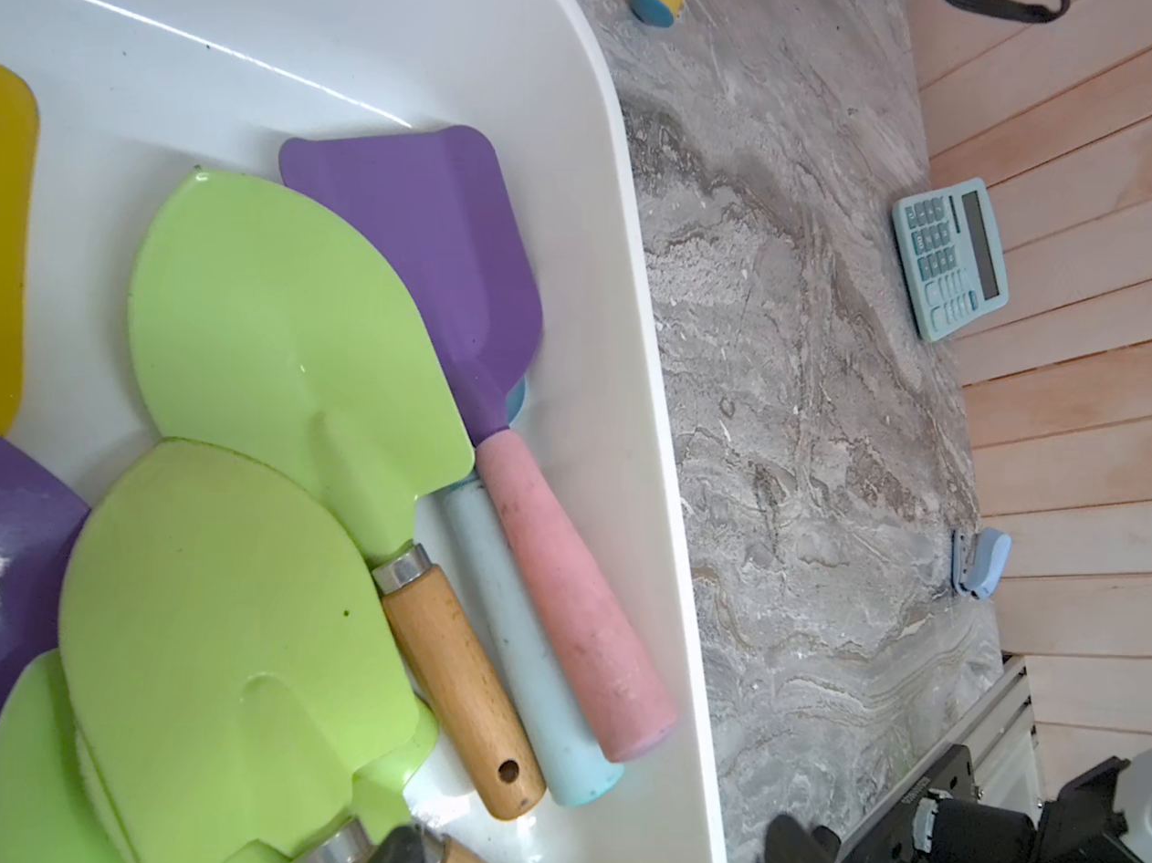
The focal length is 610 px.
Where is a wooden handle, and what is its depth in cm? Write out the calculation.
Pixel: (431, 629)
Endpoints: (408, 584), (528, 811)
Span in the image = √((528 - 408)² + (811 - 584)²) = 257 px
Actual span ≈ 7.7 cm
Distance = focal length × actual span / span in the image = 610 × 7.7 / 257 = 18.3 cm
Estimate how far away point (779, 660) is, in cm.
34.8
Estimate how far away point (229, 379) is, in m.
0.160
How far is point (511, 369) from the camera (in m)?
0.210
